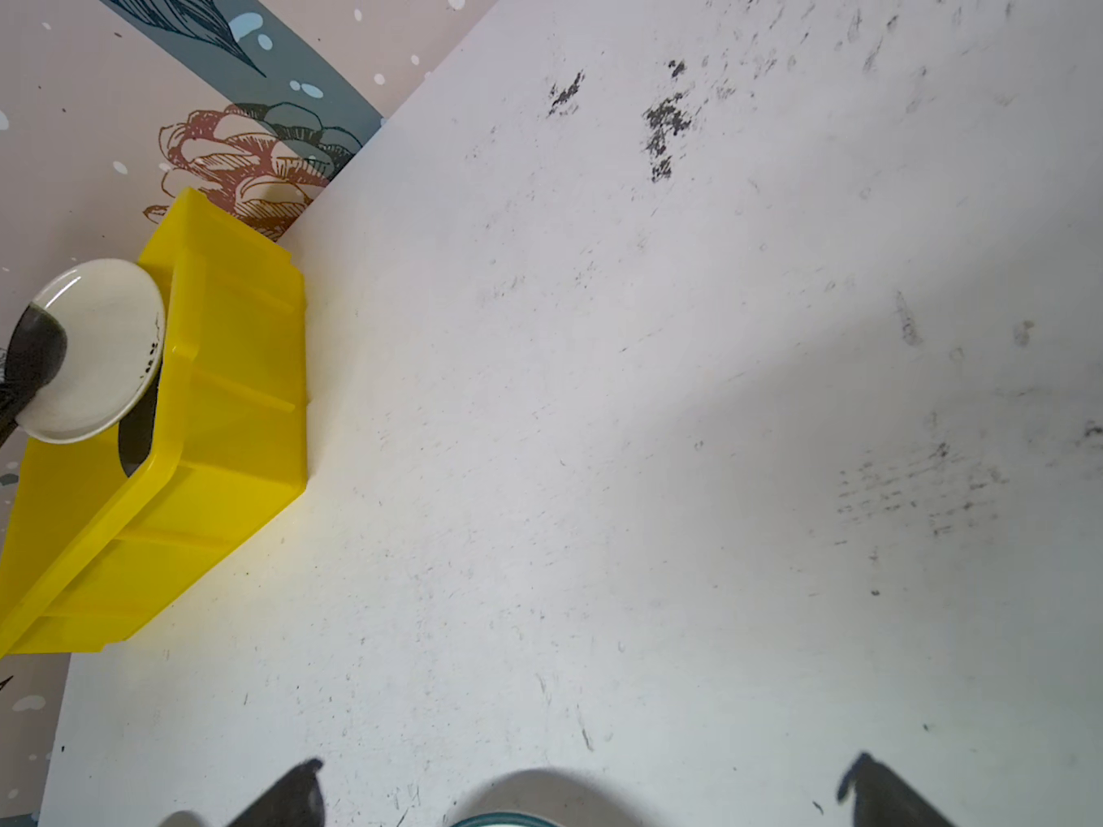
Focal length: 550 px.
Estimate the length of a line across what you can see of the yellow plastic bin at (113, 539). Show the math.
Physical size ~ 39.8 cm
Edges: (55, 652), (288, 260)
Size in the image = sqrt((288 - 55)**2 + (652 - 260)**2) = 456 px
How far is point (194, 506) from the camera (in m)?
0.38
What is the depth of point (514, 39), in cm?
38.1
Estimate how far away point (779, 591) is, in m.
0.20
